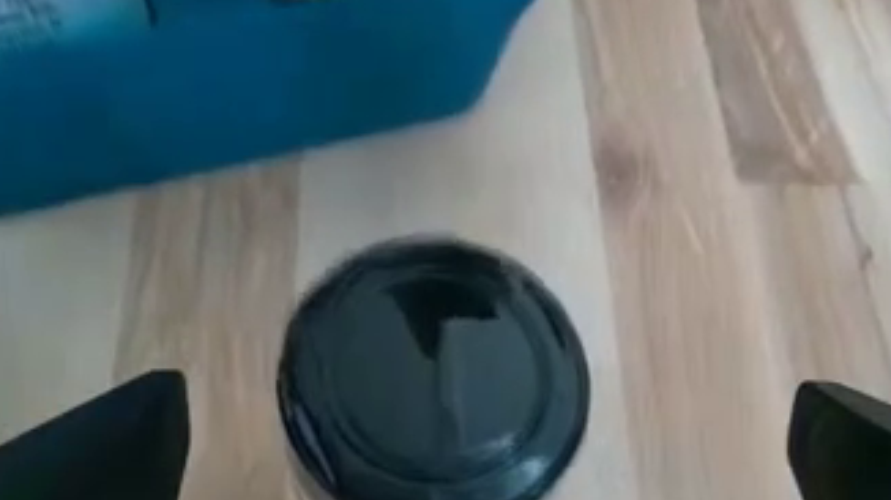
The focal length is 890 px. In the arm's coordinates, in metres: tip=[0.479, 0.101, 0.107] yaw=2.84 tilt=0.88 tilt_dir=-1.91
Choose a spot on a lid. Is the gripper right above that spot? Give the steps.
Lid: pixel (433, 367)
Going straight down, the gripper lands at: (488, 443)
Gap right in the picture ~ -0.007 m
Gap up in the picture ~ 0.010 m
Picture right, in the arm's axes = (cos(yaw), sin(yaw)) = (cos(2.84), sin(2.84)) = (-0.955, 0.297)
Picture up, in the arm's axes = (-sin(yaw), cos(yaw)) = (-0.297, -0.955)
Move = gap right * picture right + gap up * picture up = -0.007 * (-0.955, 0.297) + 0.010 * (-0.297, -0.955) = (0.004, -0.012) m
New position = tip + move = (0.479, 0.101) + (0.004, -0.012) = (0.483, 0.089) m
Distance to move = sqrt(0.004**2 + (-0.012)**2) = 0.013 m
Lined up (within 0.02 m)? 0.013 < 0.02, so yes
